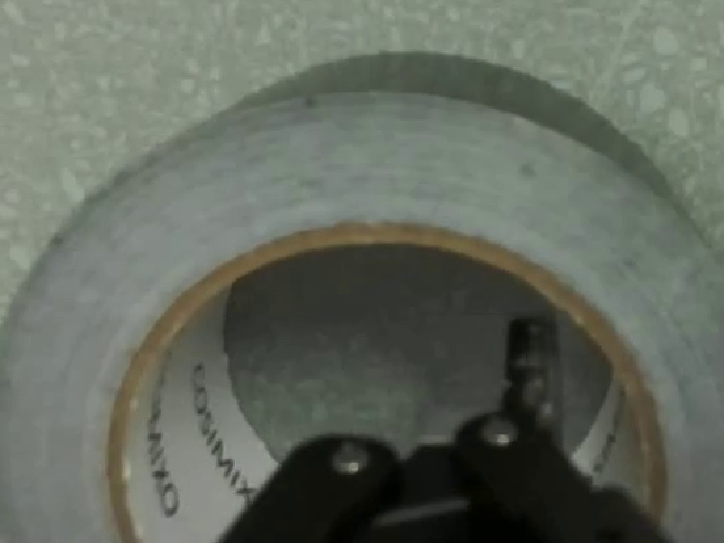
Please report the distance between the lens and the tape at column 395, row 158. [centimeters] Roughly 12.4 cm.
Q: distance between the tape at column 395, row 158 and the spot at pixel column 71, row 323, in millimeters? Roughly 51 mm.
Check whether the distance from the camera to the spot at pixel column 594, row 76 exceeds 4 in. Yes.
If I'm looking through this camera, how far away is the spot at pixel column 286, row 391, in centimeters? Roughly 19.7 cm.
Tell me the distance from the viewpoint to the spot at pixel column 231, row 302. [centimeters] Roughly 19.3 cm.
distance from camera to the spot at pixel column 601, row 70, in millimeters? Roughly 168 mm.
